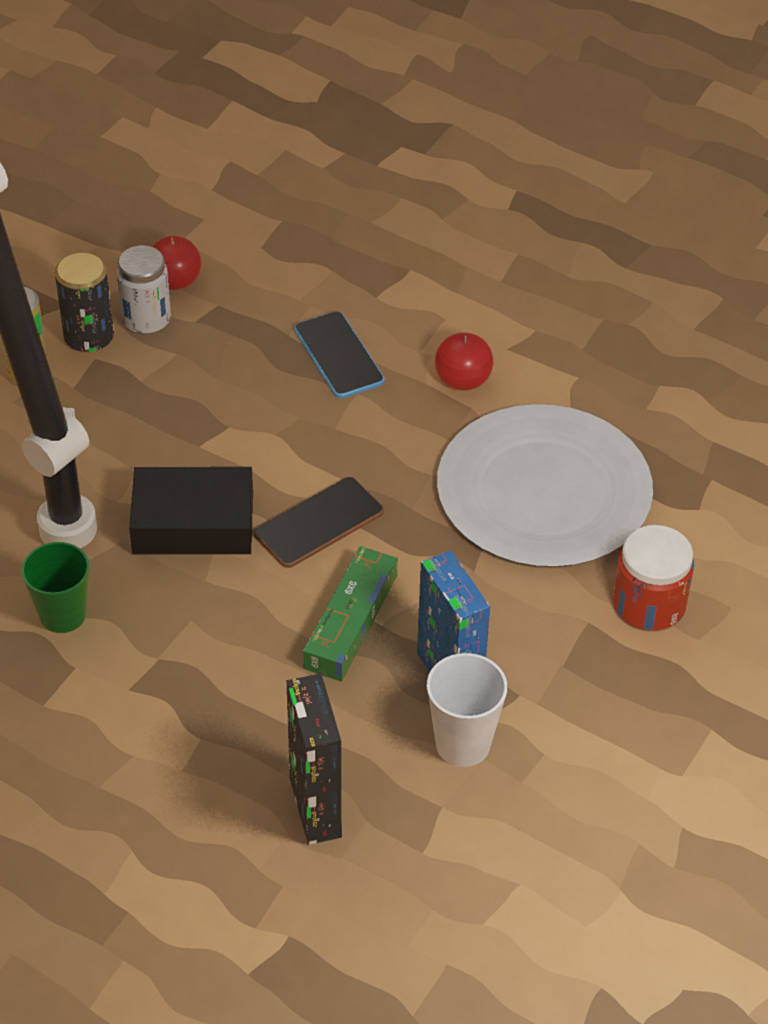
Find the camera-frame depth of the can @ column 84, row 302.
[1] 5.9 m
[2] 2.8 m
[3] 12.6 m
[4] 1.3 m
2
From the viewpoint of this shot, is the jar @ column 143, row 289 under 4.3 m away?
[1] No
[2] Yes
2
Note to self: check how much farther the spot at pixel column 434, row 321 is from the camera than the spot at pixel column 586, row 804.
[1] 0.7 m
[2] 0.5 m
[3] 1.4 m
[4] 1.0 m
2
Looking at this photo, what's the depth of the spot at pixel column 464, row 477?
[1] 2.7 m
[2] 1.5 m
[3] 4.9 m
1
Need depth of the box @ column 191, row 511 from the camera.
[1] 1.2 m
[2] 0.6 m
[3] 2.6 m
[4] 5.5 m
3
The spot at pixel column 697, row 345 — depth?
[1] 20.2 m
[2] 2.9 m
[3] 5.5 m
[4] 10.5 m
2
